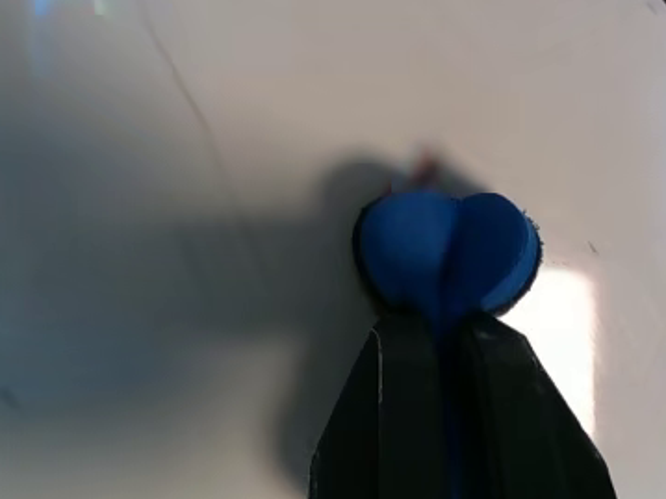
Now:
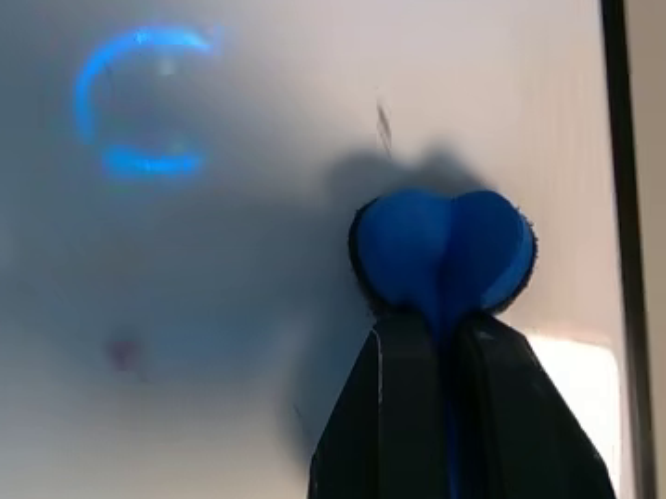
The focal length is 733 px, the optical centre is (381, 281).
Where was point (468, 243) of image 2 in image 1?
moved
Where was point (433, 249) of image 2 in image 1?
moved
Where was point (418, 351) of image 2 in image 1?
on the gripper
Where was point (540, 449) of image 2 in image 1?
on the gripper
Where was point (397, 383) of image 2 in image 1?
on the gripper
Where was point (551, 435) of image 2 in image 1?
on the gripper
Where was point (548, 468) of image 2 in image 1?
on the gripper
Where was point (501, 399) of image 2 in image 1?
on the gripper
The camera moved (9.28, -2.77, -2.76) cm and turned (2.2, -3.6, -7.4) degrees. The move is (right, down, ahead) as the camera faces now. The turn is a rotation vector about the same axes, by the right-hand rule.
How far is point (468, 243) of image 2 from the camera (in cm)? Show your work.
Same point in image 1: it moved, so can't triangulate
Depth ≈ 12.4 cm
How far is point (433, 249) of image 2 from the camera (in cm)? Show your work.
Same point in image 1: it moved, so can't triangulate
Depth ≈ 12.4 cm
